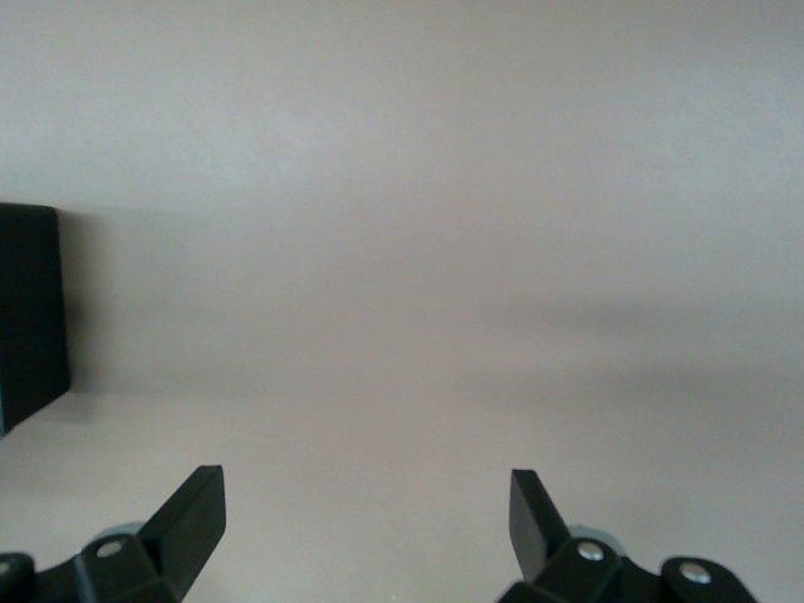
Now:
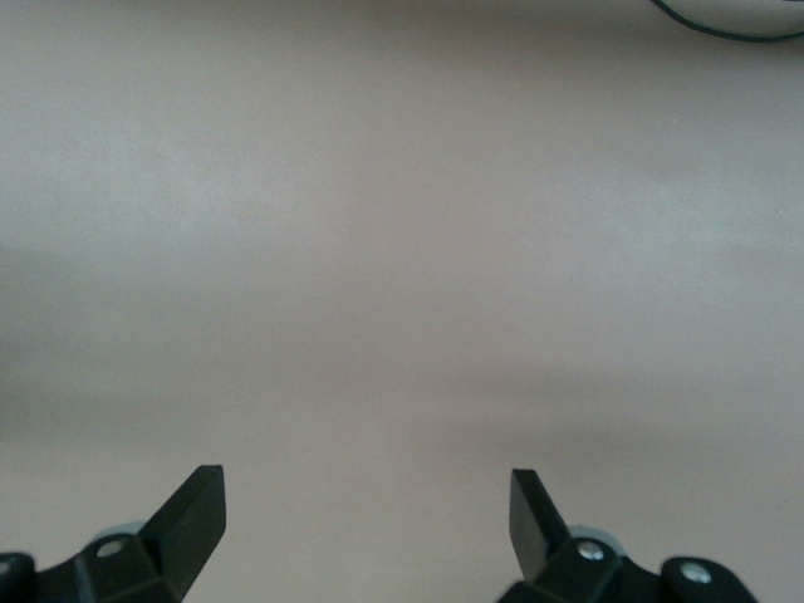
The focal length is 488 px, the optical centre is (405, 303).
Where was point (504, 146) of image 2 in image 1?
[636, 40]
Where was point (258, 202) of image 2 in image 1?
[360, 136]
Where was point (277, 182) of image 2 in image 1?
[378, 112]
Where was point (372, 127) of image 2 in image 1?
[480, 36]
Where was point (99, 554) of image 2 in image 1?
on the gripper
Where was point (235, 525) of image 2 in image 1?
[361, 469]
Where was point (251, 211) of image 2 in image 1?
[354, 147]
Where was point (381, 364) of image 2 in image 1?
[501, 302]
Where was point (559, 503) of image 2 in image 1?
[703, 442]
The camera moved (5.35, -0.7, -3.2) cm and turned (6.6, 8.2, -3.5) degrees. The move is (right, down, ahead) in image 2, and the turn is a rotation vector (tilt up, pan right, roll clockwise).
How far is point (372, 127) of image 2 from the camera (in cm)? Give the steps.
In image 1: (480, 36)
Lens distortion: small
Corrected for the turn = (480, 36) rotated by (-6.6, -8.2, 3.5) degrees = (421, 111)
Disparity in x = 421 - 372 = 49 px
Pixels from centre = 421 - 405 = 16 px
Depth = (focal length * move right - pixels from centre * move ahead) / disparity = (488 * 5.35 - 16 * (-3.2)) / 49 = (2610.8 - (-51.2)) / 49 = 2662 / 49 = 54.3 cm
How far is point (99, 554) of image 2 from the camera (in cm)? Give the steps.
In image 1: it moves with the camera, so can't triangulate
Depth by eye ~ 10.3 cm
